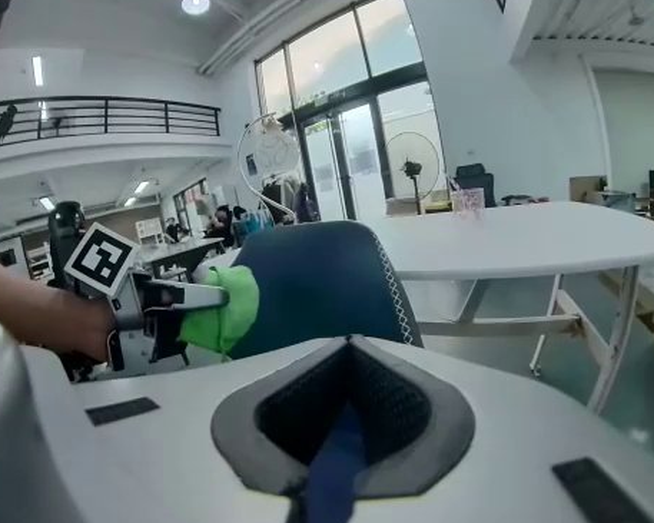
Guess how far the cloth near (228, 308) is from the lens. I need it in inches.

11.5 in

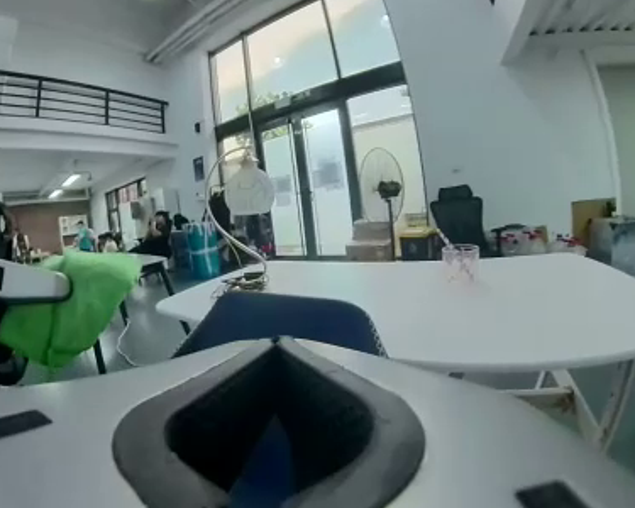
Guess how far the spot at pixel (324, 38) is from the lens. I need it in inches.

128.0 in

